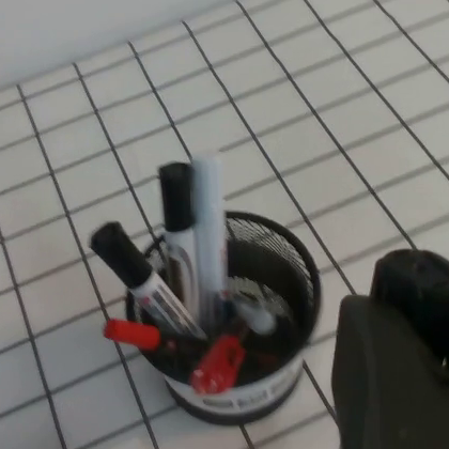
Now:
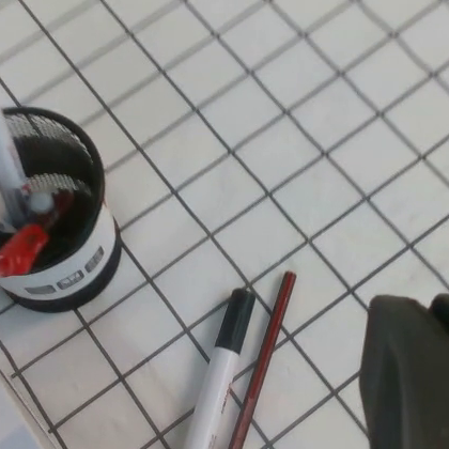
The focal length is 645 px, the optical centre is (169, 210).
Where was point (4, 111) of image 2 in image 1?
[227, 215]
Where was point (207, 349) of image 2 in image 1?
out of view
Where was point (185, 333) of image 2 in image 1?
out of view
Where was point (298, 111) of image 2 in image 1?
out of view
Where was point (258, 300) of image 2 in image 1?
out of view
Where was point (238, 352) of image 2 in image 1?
out of view
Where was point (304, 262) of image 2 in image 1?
out of view
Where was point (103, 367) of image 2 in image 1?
out of view
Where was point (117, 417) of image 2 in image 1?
out of view
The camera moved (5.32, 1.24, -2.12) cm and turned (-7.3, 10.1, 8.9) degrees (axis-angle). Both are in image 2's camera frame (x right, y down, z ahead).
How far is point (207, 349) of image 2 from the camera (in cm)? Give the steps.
Match in image 1: out of view, so can't triangulate
Depth by eye ≈ 38.8 cm
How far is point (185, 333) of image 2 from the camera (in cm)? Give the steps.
Match in image 1: out of view, so can't triangulate
Depth by eye ≈ 39.2 cm
